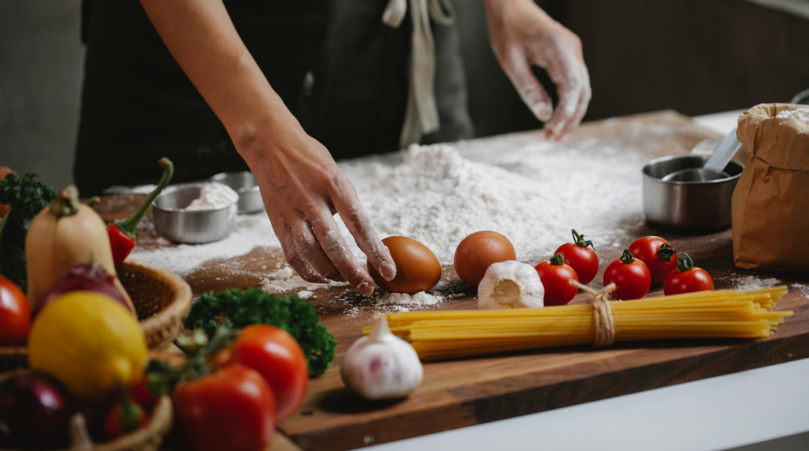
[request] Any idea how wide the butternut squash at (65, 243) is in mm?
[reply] Something like 75 millimeters.
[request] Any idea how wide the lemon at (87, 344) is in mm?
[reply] Something like 60 millimeters.
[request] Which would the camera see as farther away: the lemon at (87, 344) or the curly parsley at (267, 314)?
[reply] The curly parsley, by depth.
